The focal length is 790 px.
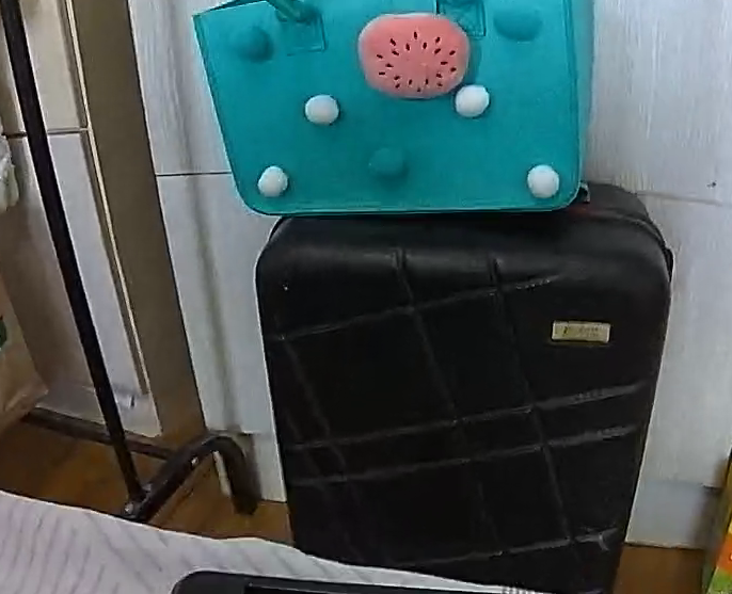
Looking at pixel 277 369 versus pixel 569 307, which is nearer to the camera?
pixel 569 307

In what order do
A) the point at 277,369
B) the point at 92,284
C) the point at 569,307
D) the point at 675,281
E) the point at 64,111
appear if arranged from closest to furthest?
the point at 569,307, the point at 277,369, the point at 675,281, the point at 64,111, the point at 92,284

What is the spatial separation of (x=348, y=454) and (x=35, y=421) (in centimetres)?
80.2

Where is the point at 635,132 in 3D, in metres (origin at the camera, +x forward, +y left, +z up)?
(0.774, -0.270, 0.178)

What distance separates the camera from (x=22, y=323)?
1.220 metres

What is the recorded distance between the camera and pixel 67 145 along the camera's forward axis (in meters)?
1.080

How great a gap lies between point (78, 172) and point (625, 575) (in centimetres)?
95.5

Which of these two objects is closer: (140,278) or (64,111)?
(64,111)

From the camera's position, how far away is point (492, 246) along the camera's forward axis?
652 millimetres

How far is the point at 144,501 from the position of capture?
3.047 feet

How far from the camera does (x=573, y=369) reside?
66.2 cm

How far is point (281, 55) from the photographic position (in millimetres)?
635

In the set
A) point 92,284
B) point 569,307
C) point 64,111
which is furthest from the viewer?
point 92,284

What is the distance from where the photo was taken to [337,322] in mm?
685

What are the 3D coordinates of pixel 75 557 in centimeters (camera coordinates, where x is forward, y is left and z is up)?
(17.4, 7.0, -6.0)

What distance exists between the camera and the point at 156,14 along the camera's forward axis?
841 millimetres

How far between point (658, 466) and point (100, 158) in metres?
0.873

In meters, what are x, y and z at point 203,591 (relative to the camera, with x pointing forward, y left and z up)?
(0.142, 0.032, -0.055)

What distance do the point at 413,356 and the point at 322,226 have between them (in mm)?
140

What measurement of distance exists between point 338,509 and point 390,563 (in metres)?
0.083

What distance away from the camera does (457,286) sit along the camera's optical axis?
25.66 inches

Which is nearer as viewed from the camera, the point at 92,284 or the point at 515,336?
the point at 515,336

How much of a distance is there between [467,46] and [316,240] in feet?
0.694
